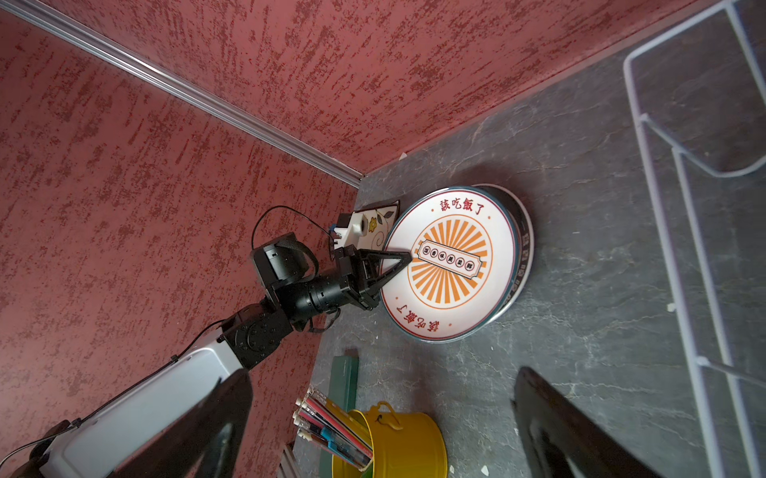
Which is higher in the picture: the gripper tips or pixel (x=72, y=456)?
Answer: The gripper tips
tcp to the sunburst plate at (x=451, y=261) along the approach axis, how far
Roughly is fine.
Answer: Approximately 267 millimeters
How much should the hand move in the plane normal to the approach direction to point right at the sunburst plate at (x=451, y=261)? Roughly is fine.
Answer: 110 millimeters right, then 123 millimeters down
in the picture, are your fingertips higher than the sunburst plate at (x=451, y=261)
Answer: No
